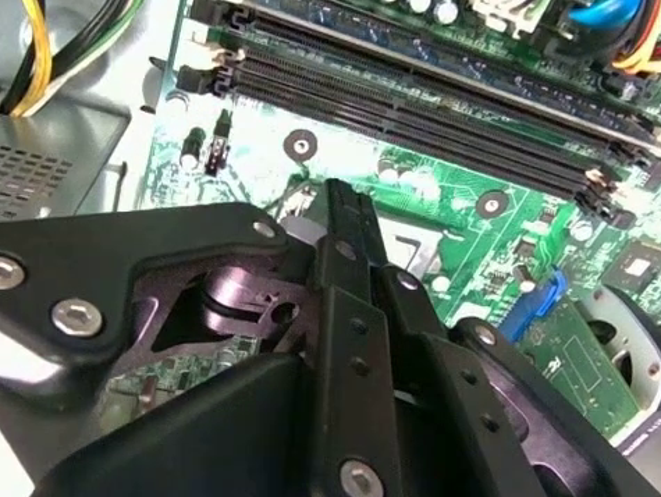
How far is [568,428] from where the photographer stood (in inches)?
4.06

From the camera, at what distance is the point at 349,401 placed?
75 mm

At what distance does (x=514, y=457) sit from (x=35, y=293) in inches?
2.74

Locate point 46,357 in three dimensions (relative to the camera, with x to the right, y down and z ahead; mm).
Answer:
(-33, 13, 62)

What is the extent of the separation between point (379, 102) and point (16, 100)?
11.2 centimetres

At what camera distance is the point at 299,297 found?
11.6 centimetres

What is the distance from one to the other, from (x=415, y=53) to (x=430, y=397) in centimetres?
9.7

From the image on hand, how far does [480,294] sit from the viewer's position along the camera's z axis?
0.235 metres

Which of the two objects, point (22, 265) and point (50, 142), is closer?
point (22, 265)

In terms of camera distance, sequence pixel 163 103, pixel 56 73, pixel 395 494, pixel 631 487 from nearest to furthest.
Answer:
pixel 395 494 < pixel 631 487 < pixel 56 73 < pixel 163 103

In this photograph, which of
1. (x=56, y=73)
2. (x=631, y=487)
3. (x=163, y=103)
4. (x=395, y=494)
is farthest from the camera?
(x=163, y=103)

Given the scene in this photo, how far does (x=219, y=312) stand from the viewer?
0.108 meters

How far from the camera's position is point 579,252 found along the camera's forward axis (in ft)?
0.740

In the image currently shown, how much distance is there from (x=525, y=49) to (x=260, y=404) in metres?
0.150

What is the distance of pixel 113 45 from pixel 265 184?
6.8cm

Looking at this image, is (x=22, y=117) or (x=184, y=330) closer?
(x=184, y=330)

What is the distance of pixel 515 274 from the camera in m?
0.228

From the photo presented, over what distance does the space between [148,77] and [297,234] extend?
9.2 centimetres

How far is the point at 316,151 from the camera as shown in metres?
0.192

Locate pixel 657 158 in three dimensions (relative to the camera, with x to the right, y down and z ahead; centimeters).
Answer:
(10.4, -2.9, 18.0)

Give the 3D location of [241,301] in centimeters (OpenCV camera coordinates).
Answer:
(-1.8, 1.1, 11.0)

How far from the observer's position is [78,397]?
6.8 centimetres

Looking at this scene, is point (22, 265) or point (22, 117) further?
point (22, 117)
